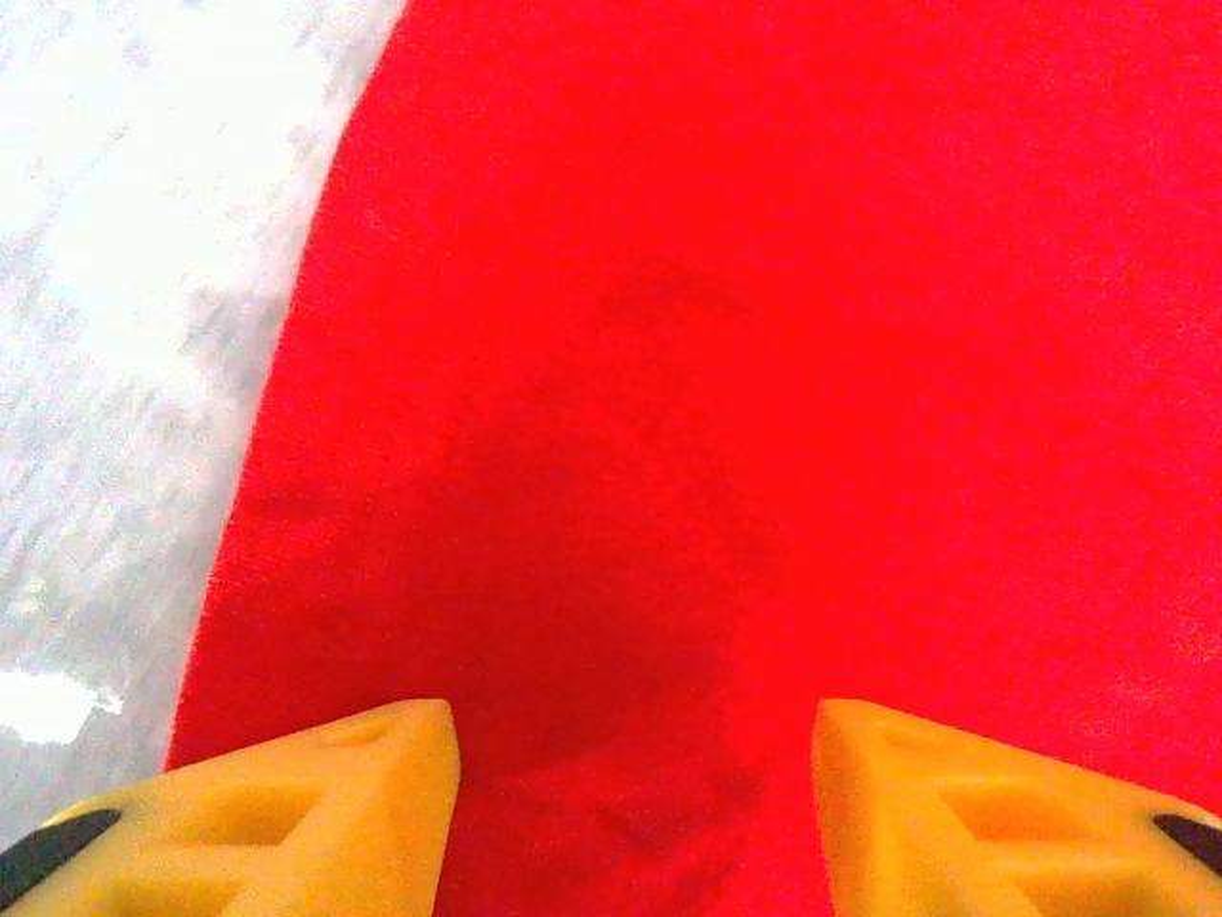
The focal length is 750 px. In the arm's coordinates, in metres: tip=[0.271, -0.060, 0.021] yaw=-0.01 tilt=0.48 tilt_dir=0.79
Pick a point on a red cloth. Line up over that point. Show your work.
Red cloth: at (749, 358)
Where the gripper would land: (618, 725)
Gap right in the picture ≈ 0.017 m
Gap up in the picture ≈ 0.047 m
Picture right, in the arm's axes = (cos(yaw), sin(yaw)) = (cos(-0.01), sin(-0.01)) = (1.000, -0.010)
Picture up, in the arm's axes = (-sin(yaw), cos(yaw)) = (0.010, 1.000)
Move = gap right × picture right + gap up × picture up = 0.017 × (1.000, -0.010) + 0.047 × (0.010, 1.000) = (0.017, 0.047) m
Goal = tip + move = (0.271, -0.060) + (0.017, 0.047) = (0.288, -0.013) m
Distance to move = √(0.017² + 0.047²) = 0.050 m
Already lined up (within 0.02 m)? 0.050 ≥ 0.02, so no
